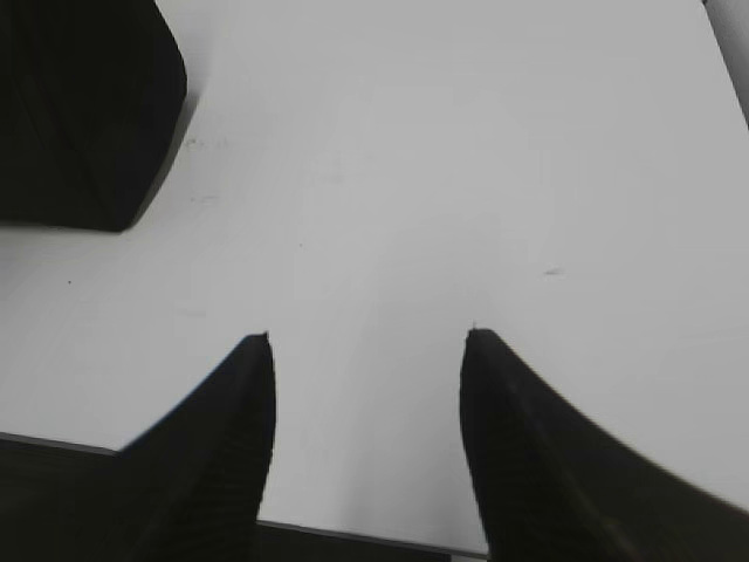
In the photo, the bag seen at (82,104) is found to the left of the gripper.
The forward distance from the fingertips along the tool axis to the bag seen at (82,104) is 9.8 inches.
